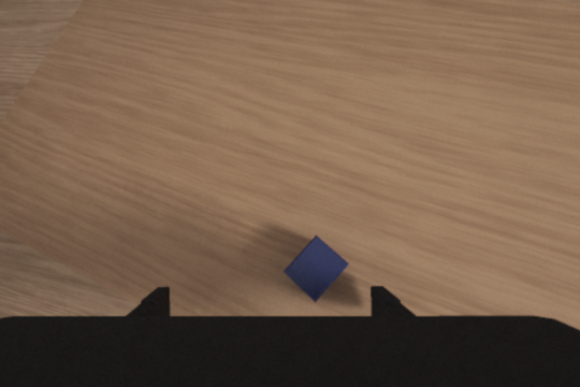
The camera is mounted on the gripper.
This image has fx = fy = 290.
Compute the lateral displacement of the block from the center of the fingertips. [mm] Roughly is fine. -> right by 25mm
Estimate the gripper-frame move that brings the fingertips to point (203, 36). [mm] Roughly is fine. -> left by 59mm, up by 199mm and forward by 95mm
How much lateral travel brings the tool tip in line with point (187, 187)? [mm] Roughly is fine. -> left by 61mm
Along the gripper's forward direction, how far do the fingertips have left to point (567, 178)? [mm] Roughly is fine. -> 12mm
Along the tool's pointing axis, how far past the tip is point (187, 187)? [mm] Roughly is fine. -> 53mm
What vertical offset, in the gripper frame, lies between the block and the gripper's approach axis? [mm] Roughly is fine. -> up by 19mm
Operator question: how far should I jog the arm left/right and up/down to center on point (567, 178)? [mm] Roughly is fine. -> right by 170mm and up by 67mm
